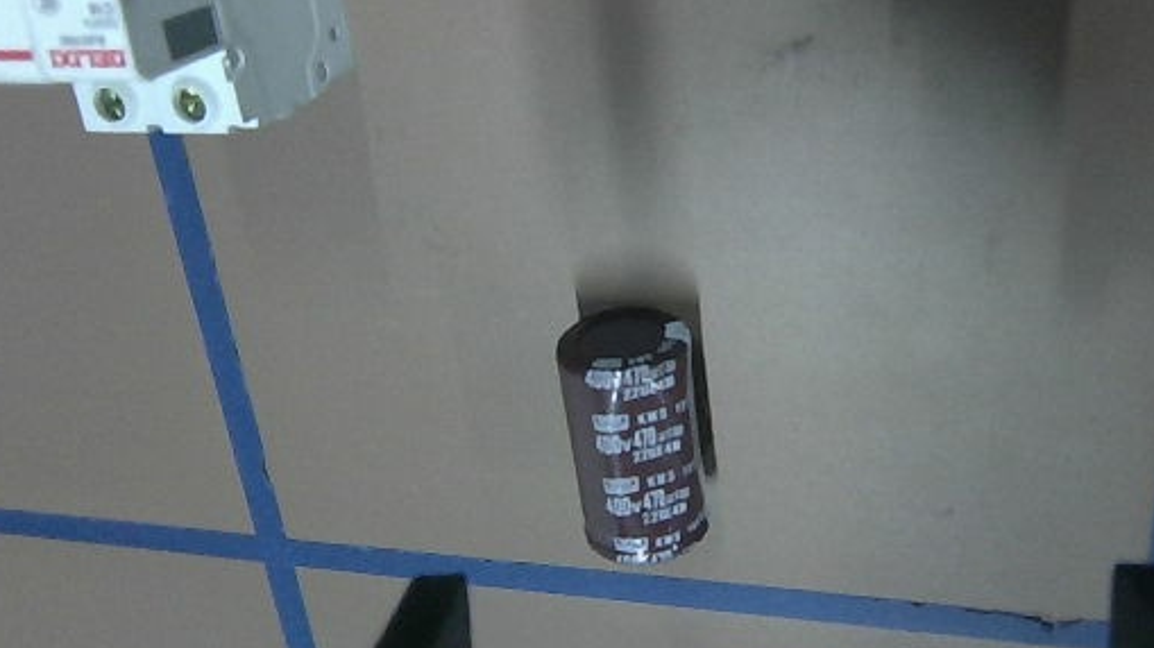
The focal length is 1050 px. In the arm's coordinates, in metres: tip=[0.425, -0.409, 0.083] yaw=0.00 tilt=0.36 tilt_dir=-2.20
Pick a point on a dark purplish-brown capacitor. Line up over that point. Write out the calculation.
Dark purplish-brown capacitor: at (626, 359)
Spot straight below the gripper: (835, 330)
Offset right in the image: about -0.041 m
Offset up in the image: about 0.003 m
Image right, in the arm's axes = (cos(yaw), sin(yaw)) = (cos(0.00), sin(0.00)) = (1.000, 0.000)
Image up, in the arm's axes = (-sin(yaw), cos(yaw)) = (0.000, 1.000)
Move = offset right * image right + offset up * image up = -0.041 * (1.000, 0.000) + 0.003 * (0.000, 1.000) = (-0.041, 0.003) m
Goal = tip + move = (0.425, -0.409) + (-0.041, 0.003) = (0.384, -0.406) m
Length of the move = sqrt((-0.041)^2 + 0.003^2) = 0.041 m
Lined up already (within 0.02 m)? 0.041 >= 0.02, so no
